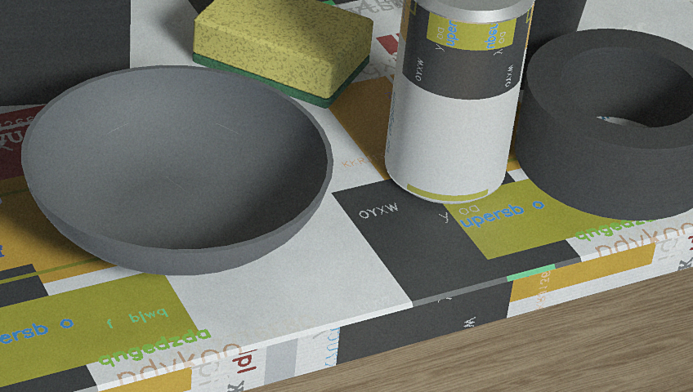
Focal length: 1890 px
For the log: distance between pixel (561, 91) and the sponge seen at (285, 45)? (Unit: cm) Tell me briefly. distance from pixel (561, 91) to the sponge seen at (285, 45) is roughly 15.8 cm
What's the distance to the sponge seen at (285, 45) from the camera position? (Unit: cm) Tell me briefly. The estimated depth of the sponge seen at (285, 45) from the camera is 105.9 cm.
What's the distance to the bowl seen at (176, 168) from the camera position? (Unit: cm) Tell me briefly. The depth of the bowl seen at (176, 168) is 100.5 cm.
How much distance separates the camera from pixel (336, 90)? (Unit: cm) Tell me briefly. The estimated depth of pixel (336, 90) from the camera is 106.8 cm.
What distance separates pixel (390, 65) from the camera? (Unit: cm) Tell me briefly. Relative to the camera, pixel (390, 65) sits at a depth of 110.7 cm.
